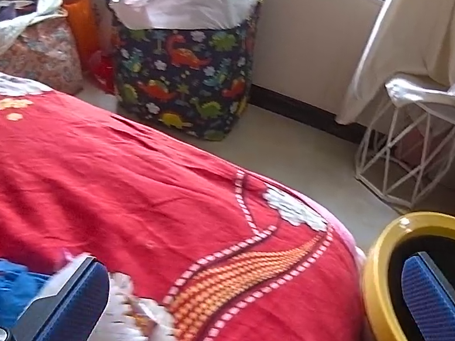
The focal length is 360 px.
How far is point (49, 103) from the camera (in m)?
0.403
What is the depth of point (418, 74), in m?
1.212
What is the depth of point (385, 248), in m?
0.337
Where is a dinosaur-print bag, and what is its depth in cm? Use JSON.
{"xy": [187, 80], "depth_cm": 114.7}
